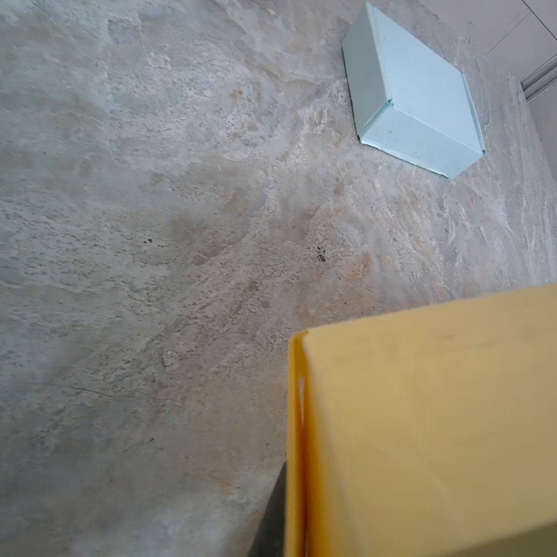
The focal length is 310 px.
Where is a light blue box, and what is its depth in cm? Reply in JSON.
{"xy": [412, 101], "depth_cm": 28.3}
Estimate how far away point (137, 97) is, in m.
0.186
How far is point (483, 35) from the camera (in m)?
0.561
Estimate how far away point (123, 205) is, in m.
0.166
